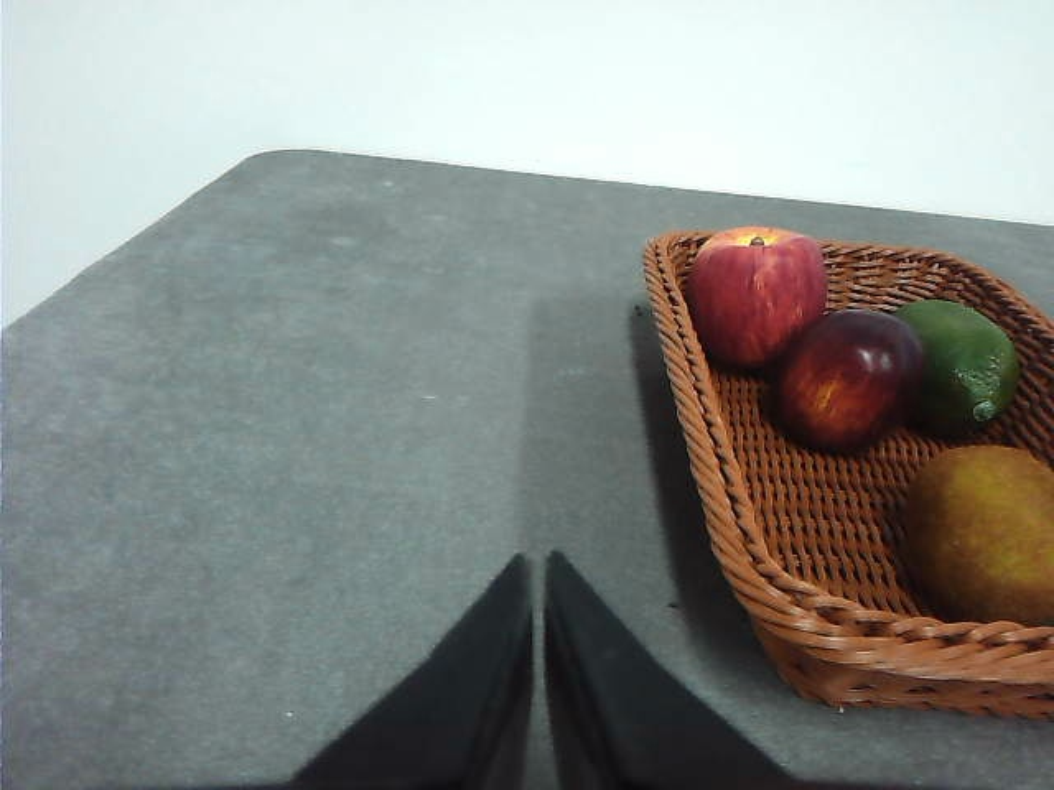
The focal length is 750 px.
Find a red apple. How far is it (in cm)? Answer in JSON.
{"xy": [755, 278], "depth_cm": 36.1}
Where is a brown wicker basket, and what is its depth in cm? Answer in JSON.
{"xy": [802, 525], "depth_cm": 30.0}
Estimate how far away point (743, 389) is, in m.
0.38
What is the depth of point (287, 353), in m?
0.39
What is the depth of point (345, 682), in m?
0.23
